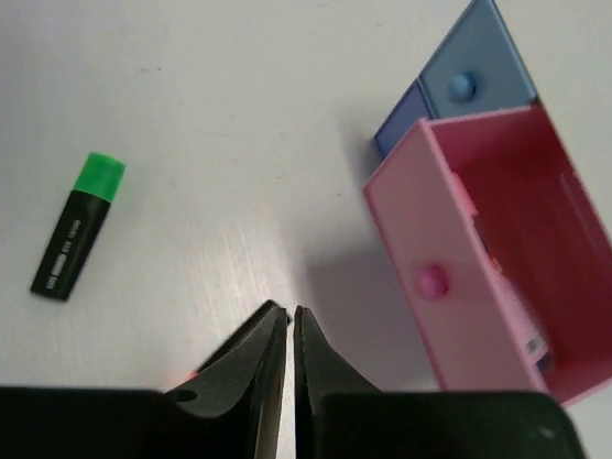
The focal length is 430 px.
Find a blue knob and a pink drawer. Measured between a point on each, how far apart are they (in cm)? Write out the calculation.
Blue knob: at (460, 87), depth ≈ 26.9 cm
Pink drawer: at (544, 233), depth ≈ 26.7 cm
Difference in the image plane ≈ 10.5 cm
Depth difference = 26.9 - 26.7 = 0.2 cm
Straight-line distance = sqrt(difference in the image plane^2 + depth difference^2) = sqrt(10.5^2 + 0.2^2) = 10.5 cm
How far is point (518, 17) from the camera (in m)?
0.250
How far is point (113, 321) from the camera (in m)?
0.286
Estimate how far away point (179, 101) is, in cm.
34.8
